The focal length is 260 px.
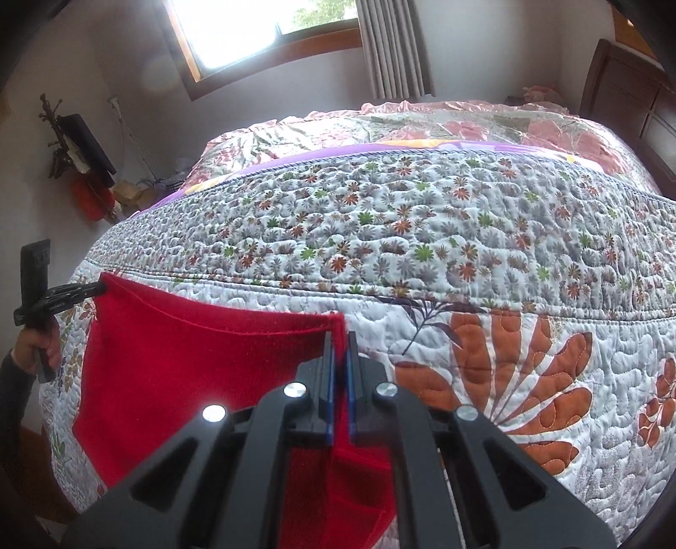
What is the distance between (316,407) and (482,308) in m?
0.141

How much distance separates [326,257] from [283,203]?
0.095 meters

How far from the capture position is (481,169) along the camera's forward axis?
20.0 centimetres

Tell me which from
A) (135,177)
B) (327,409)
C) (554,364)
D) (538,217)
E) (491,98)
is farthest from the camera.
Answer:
(135,177)

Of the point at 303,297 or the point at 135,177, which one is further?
the point at 135,177

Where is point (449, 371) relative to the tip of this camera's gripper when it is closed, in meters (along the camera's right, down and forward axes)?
(0.072, 0.026, 0.025)

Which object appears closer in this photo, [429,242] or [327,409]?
[327,409]

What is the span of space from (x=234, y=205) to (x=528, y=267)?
12.78 inches

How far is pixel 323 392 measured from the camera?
0.263ft

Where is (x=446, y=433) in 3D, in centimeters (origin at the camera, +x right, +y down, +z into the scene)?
(3.2, 4.7, 6.3)

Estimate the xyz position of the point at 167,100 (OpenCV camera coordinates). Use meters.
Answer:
(-1.471, -1.509, 1.454)

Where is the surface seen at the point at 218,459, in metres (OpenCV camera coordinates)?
(-0.032, 0.049, 0.051)

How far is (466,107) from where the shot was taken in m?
0.830

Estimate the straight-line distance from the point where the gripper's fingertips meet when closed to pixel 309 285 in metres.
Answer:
0.095

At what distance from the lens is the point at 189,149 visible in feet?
6.186

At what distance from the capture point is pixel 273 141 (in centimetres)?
101.4

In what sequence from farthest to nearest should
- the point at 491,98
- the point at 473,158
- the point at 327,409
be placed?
the point at 491,98 → the point at 473,158 → the point at 327,409

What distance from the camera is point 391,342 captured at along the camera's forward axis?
0.170 metres

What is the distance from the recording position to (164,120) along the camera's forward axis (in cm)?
161.1

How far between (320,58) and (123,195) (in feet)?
6.598

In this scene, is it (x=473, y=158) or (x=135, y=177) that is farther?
(x=135, y=177)

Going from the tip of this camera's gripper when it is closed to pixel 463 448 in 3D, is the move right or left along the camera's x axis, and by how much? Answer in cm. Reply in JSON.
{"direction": "right", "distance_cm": 3.2}

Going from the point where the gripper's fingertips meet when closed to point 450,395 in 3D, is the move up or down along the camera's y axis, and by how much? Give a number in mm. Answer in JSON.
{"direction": "down", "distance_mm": 41}

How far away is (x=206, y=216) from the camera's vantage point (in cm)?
32.4

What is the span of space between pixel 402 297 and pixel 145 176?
9.492 feet

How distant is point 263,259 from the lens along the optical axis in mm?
248
